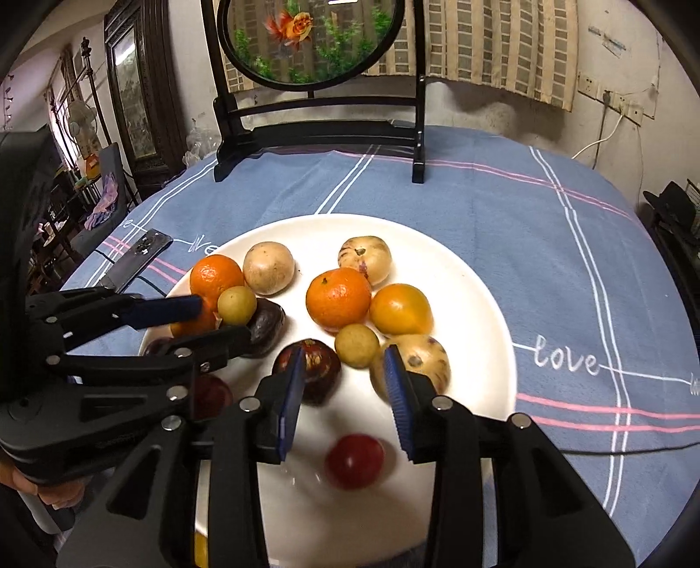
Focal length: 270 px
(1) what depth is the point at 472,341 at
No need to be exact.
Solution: 0.16 m
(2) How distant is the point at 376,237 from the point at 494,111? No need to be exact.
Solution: 0.93 m
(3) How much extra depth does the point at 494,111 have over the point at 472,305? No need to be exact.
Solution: 0.55 m
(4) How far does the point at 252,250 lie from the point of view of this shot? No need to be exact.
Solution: 0.21 m
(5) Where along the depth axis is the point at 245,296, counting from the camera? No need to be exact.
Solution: 0.16 m
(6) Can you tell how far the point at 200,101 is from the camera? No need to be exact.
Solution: 1.04 m
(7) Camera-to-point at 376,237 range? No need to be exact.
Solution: 0.20 m
